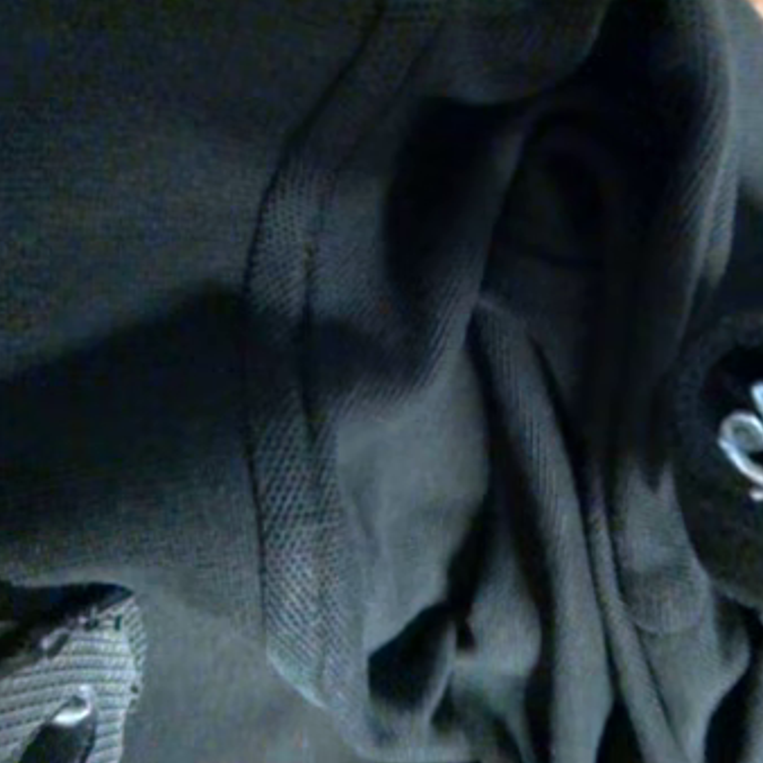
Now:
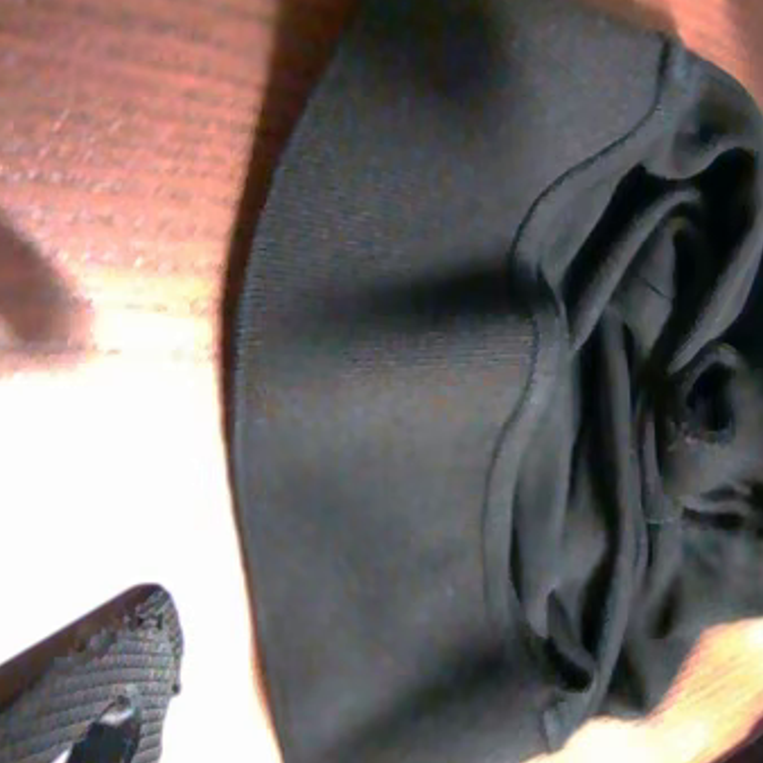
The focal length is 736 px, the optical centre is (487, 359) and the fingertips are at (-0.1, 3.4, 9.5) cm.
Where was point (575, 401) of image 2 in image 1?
[466, 440]
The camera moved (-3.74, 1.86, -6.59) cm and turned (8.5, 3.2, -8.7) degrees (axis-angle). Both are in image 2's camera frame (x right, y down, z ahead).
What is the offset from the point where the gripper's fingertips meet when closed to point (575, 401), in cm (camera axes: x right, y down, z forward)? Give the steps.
In image 1: (466, 440)
Lens distortion: small
Corrected for the turn = (466, 440) rotated by (-8.5, -3.2, 8.7) degrees = (403, 546)
Shift in x = 403 - 575 = -172 px
Pixels from centre = 403 - 487 = -84 px
Depth = (focal length × move right - pixels from centre × move ahead) / shift = (736 × (-3.74) - (-84) × (-6.59)) / (-172) = (-2752.64 - 553.56) / (-172) = -3306.2 / (-172) = 19.2 cm
Right of the camera = (x - centre x) × depth / focal length = (575 - 487) × 19.2 / 736 = 2.3 cm
Down from the camera = (y - centre y) × depth / focal length = (401 - 359) × 19.2 / 736 = 1.1 cm
From the fingertips = (right, down, depth) - fingertips = (2.3, 1.1, 19.2) - (-0.1, 3.4, 9.5) = (2.4, -2.3, 9.7) cm
Between the fingers? no
